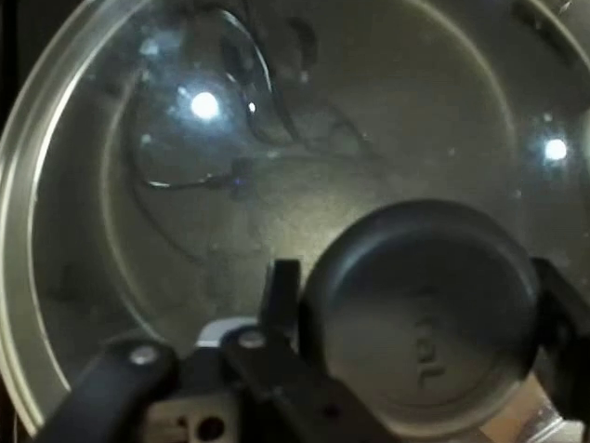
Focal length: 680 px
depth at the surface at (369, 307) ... 13.7 centimeters.
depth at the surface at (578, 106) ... 20.2 centimeters.
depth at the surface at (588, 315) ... 13.8 centimeters.
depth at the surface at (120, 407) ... 10.2 centimeters.
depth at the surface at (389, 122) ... 21.0 centimeters.
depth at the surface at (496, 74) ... 20.4 centimeters.
